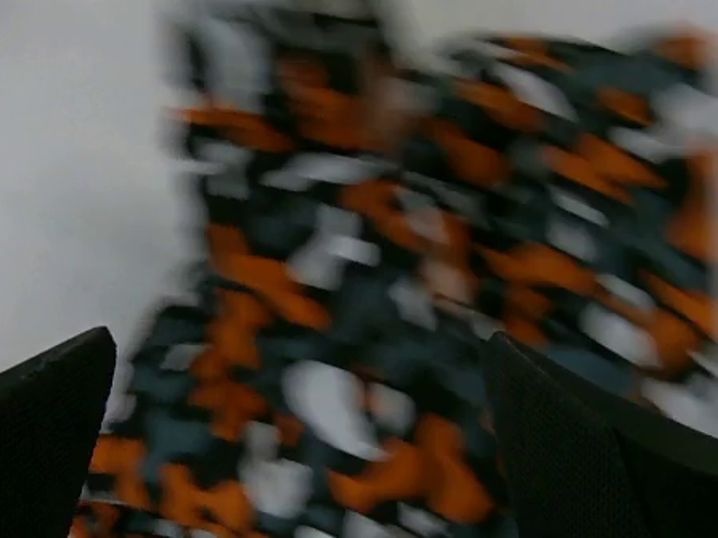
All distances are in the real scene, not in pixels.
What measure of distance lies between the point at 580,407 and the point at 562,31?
0.369 m

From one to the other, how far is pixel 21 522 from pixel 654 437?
0.099 meters

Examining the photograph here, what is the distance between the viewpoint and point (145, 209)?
0.468 m

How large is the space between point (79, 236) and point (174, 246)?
3.41 inches

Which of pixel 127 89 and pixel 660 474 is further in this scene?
pixel 127 89

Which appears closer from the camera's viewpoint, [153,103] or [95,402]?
[95,402]

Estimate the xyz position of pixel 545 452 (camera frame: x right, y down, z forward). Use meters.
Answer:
(0.032, 0.031, 0.110)

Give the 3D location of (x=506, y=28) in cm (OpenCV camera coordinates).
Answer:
(9.7, -15.9, 42.0)

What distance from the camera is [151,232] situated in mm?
463

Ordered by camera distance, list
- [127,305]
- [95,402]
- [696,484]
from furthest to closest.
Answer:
[127,305]
[95,402]
[696,484]

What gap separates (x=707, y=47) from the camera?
0.386m

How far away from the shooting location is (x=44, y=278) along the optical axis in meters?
0.481

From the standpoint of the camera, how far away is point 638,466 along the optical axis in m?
0.079

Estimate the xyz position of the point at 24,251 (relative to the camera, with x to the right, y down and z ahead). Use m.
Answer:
(-0.269, -0.014, 0.491)

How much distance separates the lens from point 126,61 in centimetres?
49.6

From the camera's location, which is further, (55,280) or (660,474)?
(55,280)

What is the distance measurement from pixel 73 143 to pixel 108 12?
0.116m

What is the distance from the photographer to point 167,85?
0.482 meters

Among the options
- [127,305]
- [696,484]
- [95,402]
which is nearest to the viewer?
[696,484]

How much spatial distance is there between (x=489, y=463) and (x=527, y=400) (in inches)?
8.86

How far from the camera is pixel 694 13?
392mm

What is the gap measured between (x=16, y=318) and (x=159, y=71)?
0.742ft

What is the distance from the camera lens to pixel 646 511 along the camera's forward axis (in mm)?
77
